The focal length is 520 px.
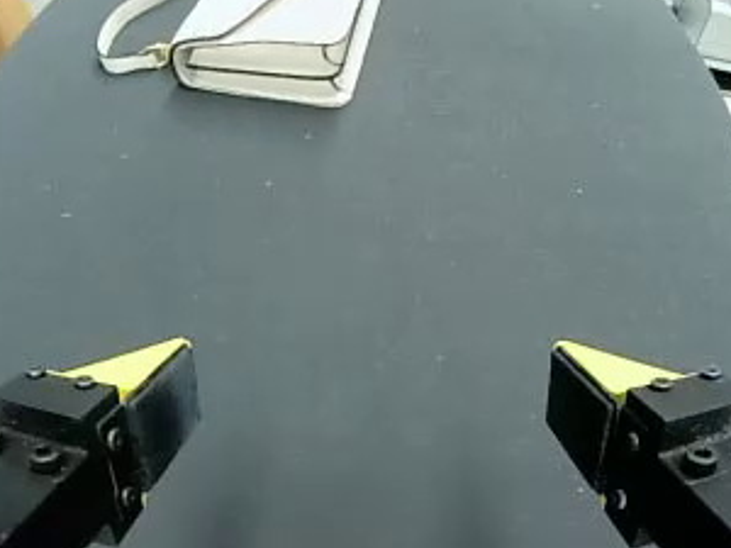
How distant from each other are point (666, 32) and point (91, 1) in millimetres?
601

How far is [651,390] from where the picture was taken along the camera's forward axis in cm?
7.7

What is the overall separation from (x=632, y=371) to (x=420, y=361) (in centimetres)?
16.3

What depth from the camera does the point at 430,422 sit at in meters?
0.235

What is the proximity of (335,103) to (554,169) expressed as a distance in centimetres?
15.4

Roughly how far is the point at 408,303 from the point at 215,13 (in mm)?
251

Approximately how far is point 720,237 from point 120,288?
1.213 ft

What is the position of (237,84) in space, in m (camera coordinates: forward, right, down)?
(0.342, -0.093, -0.133)

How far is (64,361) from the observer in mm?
247

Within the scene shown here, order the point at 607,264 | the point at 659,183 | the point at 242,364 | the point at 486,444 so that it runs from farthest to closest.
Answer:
1. the point at 659,183
2. the point at 607,264
3. the point at 242,364
4. the point at 486,444

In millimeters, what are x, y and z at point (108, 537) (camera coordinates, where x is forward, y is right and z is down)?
(75, -44, 49)

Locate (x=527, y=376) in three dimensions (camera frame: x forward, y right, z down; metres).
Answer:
(0.244, 0.079, 0.053)

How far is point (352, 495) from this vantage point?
8.58 inches

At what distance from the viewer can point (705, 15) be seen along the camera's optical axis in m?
1.320

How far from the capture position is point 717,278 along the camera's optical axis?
26.5 cm

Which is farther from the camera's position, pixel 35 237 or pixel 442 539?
pixel 35 237

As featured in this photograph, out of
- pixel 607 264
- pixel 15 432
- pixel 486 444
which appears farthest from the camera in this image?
pixel 607 264

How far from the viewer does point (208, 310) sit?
265 millimetres

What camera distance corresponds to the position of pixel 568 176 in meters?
0.308

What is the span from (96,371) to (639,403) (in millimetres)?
99

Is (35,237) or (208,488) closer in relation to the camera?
(208,488)

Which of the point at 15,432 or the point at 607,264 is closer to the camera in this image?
the point at 15,432

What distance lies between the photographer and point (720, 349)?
24.2 centimetres
